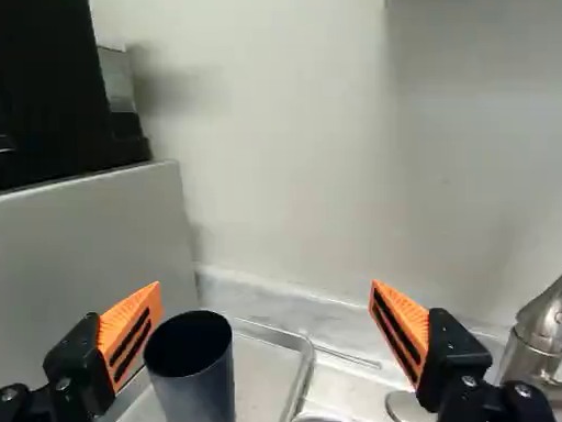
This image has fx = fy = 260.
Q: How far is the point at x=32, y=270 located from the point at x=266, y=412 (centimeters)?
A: about 33.4 cm
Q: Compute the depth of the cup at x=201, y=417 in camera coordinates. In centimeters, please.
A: about 24.1 cm
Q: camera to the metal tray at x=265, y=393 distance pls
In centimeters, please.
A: about 37.2 cm
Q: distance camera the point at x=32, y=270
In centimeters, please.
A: about 23.8 cm
